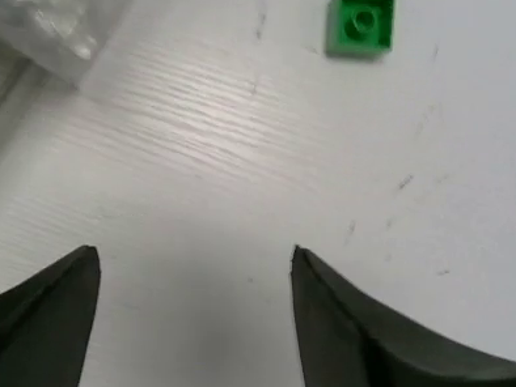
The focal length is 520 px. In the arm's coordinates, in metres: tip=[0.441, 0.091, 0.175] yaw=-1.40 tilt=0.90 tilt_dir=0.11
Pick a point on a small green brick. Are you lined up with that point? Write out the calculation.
Small green brick: at (360, 15)
Going straight down, the gripper lands at: (187, 234)
Error right in the picture: about 0.094 m
Error up in the picture: about 0.122 m
Picture right, in the arm's axes = (cos(yaw), sin(yaw)) = (cos(-1.40), sin(-1.40)) = (0.170, -0.985)
Picture up, in the arm's axes = (-sin(yaw), cos(yaw)) = (0.985, 0.170)
Move = error right * picture right + error up * picture up = 0.094 * (0.170, -0.985) + 0.122 * (0.985, 0.170) = (0.136, -0.072) m
New position = tip + move = (0.441, 0.091) + (0.136, -0.072) = (0.577, 0.019) m
Length of the move = sqrt(0.136^2 + (-0.072)^2) = 0.154 m
Lined up (within 0.02 m)? 0.154 >= 0.02, so no
